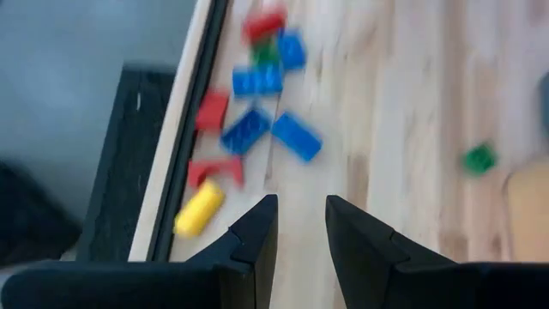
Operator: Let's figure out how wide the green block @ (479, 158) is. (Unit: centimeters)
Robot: 3.9 centimetres
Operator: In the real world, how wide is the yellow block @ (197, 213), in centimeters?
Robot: 3.0 centimetres
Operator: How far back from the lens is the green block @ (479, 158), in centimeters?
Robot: 34.6 centimetres
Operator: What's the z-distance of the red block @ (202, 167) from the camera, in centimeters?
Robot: 31.9 centimetres
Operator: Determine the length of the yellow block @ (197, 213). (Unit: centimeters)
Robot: 6.5 centimetres
